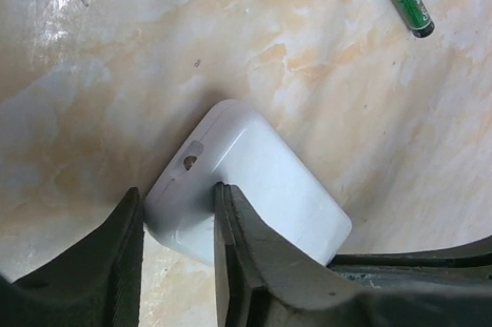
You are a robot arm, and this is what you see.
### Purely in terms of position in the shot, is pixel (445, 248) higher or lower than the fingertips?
Lower

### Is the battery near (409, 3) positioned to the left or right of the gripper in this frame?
Right

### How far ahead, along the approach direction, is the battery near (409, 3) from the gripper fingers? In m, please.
~0.090 m

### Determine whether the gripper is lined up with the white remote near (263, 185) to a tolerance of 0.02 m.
No

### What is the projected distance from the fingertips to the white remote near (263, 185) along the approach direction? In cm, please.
~1.2 cm

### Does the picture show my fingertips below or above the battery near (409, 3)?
Below

